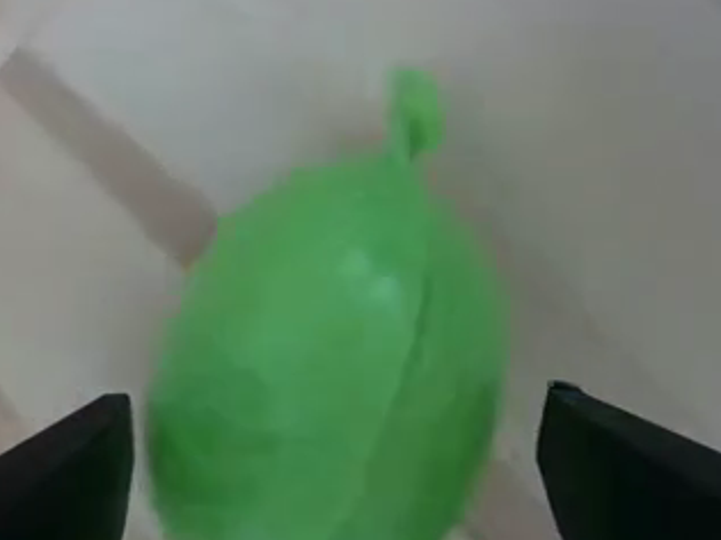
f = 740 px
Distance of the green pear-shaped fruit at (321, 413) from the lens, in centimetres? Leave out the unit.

9

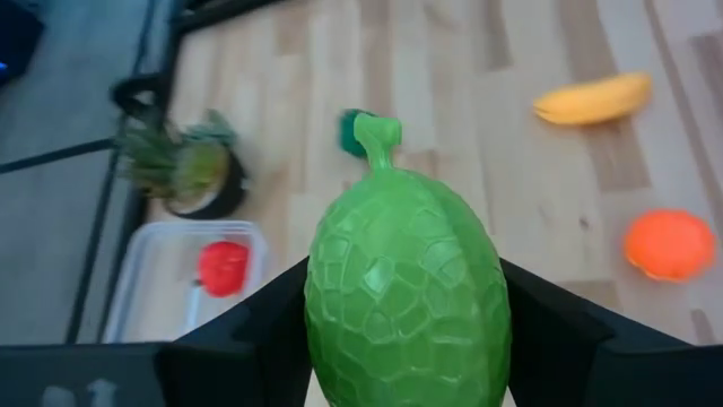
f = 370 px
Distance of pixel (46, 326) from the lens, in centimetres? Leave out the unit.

179

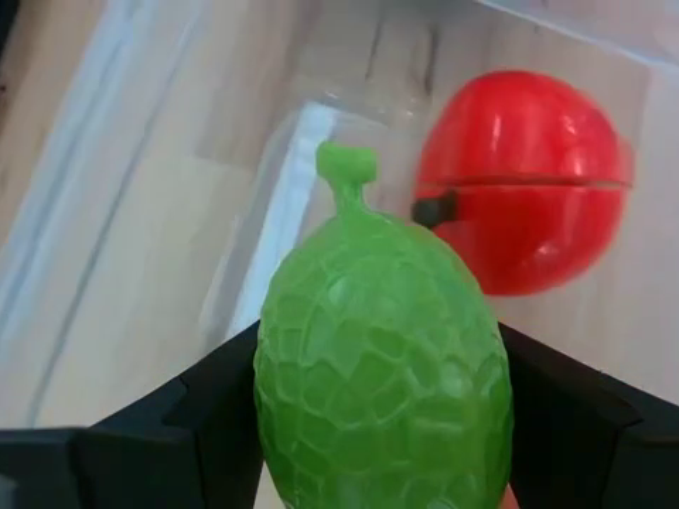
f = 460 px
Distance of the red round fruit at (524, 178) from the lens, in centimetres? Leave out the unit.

11

